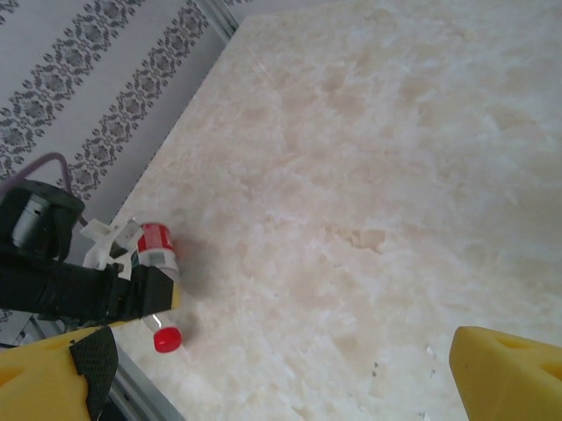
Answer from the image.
(1) Give the along-axis distance from the fingertip plane to the bottle at [154, 249]. Reply in plain English.
Solution: Looks like 31.6 centimetres.
